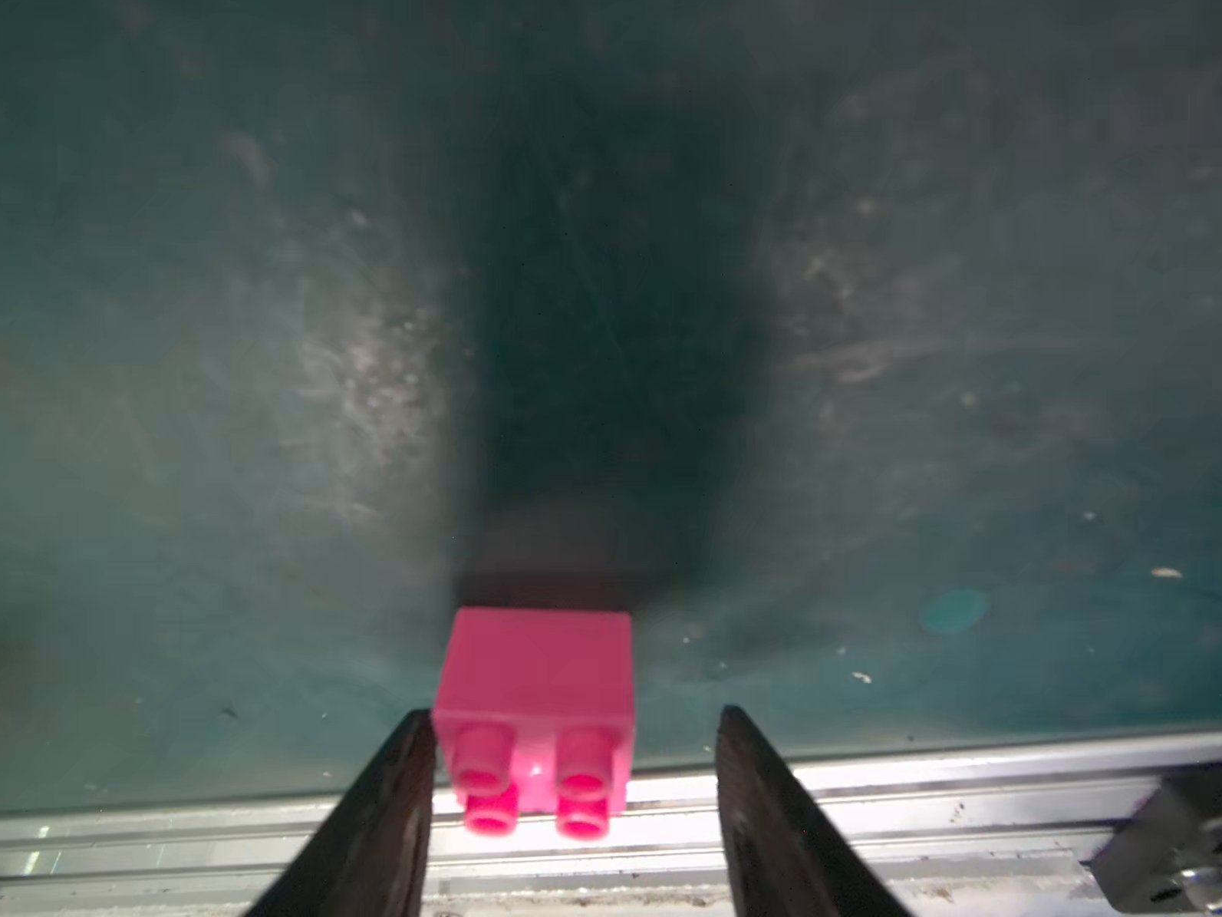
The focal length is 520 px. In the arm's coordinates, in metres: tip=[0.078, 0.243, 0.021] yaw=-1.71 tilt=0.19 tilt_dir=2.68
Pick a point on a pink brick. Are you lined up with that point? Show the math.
Pink brick: pixel (535, 681)
Going straight down, the gripper lands at: (564, 742)
Offset right in the picture ≈ -0.005 m
Offset up in the picture ≈ 0.020 m
Picture right, in the arm's axes = (cos(yaw), sin(yaw)) = (cos(-1.71), sin(-1.71)) = (-0.139, -0.990)
Picture up, in the arm's axes = (-sin(yaw), cos(yaw)) = (0.990, -0.139)
Move = offset right × picture right + offset up × picture up = -0.005 × (-0.139, -0.990) + 0.020 × (0.990, -0.139) = (0.020, 0.002) m
New position = tip + move = (0.078, 0.243) + (0.020, 0.002) = (0.098, 0.245) m
Length of the move = √(0.020² + 0.002²) = 0.02010 m
Lined up (within 0.02 m)? 0.02010 ≥ 0.02, so no
